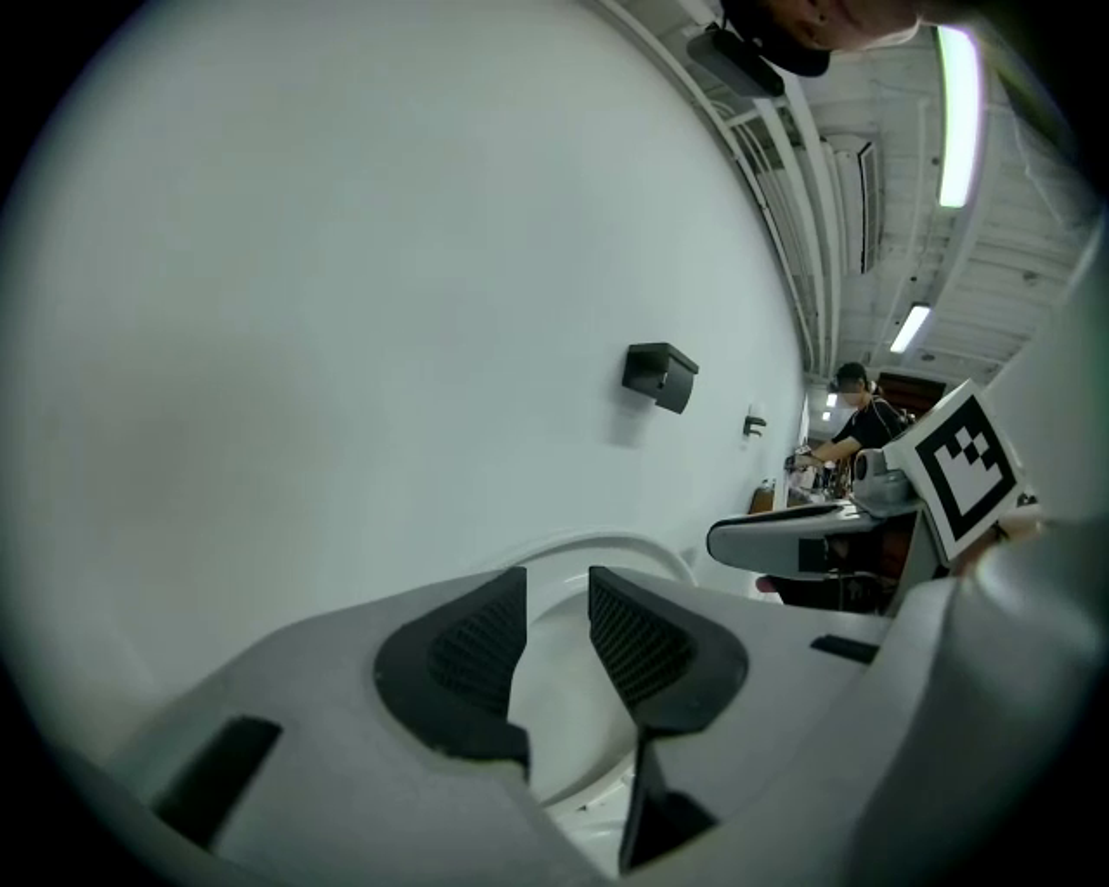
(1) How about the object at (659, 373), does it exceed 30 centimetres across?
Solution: no
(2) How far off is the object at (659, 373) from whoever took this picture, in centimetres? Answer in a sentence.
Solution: Relative to the camera, the object at (659, 373) sits at a depth of 52.2 centimetres.
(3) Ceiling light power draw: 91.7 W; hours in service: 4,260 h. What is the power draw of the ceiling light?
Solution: 91.7 W
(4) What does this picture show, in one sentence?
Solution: It shows a gripper with dark fingertips in front of a rounded white fixture by a white wall, with a person working in the room beyond.
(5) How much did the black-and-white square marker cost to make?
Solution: The photo can't tell that.
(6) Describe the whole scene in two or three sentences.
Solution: A fisheye view looks past a gripper with two dark, textured fingertips toward a rounded white fixture against a plain white wall. Dark fittings are mounted on the wall, and a black-and-white square marker sits on a device at the right. In the background, a person in a black cap and dark shirt is working under bright ceiling lights.
